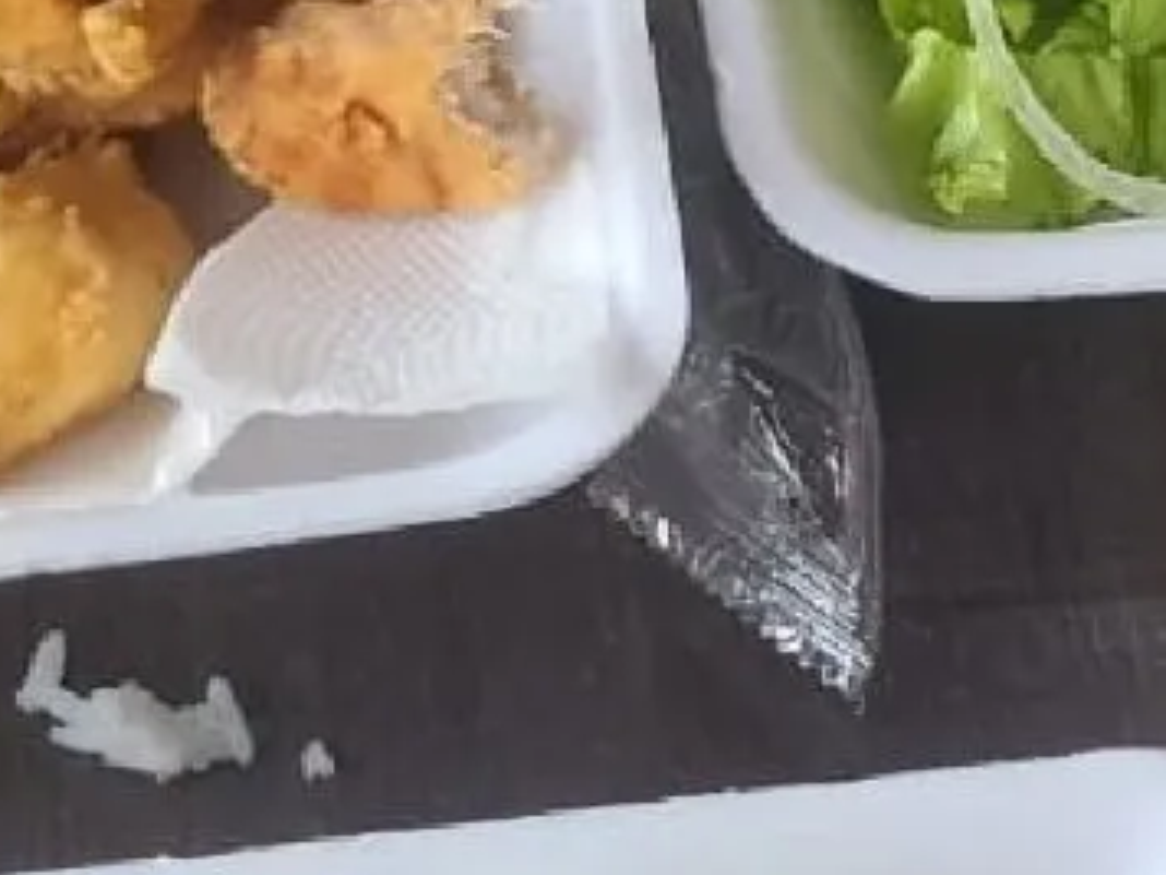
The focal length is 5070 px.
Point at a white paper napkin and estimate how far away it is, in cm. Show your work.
Location: (381, 316)
Edges: (149, 368), (604, 267)
Span in the image = √((604 − 149)² + (368 − 267)²) = 466 px
Physical span ≈ 5.5 cm
Depth = focal length × physical span ÷ span in the image = 5070 × 5.5 ÷ 466 = 59.8 cm
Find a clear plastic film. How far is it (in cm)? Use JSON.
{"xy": [751, 293], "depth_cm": 65.3}
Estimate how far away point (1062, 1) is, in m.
0.656
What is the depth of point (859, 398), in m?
0.645
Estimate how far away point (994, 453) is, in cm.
64.1
